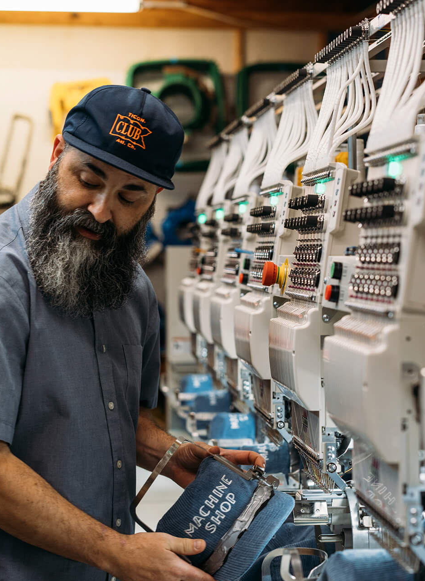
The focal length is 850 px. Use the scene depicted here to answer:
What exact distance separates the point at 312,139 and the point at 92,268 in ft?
2.74

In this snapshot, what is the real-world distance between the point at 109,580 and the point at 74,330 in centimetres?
59

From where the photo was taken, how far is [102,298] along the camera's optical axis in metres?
2.02

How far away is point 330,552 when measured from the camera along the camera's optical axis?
2358 millimetres

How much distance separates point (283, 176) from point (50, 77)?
16.8 ft

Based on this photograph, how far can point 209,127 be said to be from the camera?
7.76m

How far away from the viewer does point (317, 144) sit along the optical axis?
2376 millimetres

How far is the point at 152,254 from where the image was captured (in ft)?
24.5

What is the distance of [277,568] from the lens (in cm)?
248

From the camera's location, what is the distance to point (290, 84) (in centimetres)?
286

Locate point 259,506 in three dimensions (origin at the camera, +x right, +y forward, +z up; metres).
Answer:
(0.10, 1.88, -0.47)

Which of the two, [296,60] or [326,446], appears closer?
[326,446]

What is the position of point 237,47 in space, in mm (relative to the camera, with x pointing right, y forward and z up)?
(229, 7818, 2256)

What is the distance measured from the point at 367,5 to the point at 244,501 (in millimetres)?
6358

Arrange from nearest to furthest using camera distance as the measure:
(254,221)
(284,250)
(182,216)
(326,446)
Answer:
(326,446) → (284,250) → (254,221) → (182,216)

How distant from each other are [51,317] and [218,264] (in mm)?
2210

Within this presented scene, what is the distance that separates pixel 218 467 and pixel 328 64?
1215mm

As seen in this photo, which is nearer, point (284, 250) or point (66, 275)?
point (66, 275)

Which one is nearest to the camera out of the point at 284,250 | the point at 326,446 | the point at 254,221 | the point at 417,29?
the point at 417,29

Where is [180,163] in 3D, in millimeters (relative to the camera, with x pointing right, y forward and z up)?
(-288, 7531, 1128)

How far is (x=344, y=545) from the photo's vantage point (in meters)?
2.32

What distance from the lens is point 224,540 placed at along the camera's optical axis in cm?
184

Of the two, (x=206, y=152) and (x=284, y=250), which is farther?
(x=206, y=152)
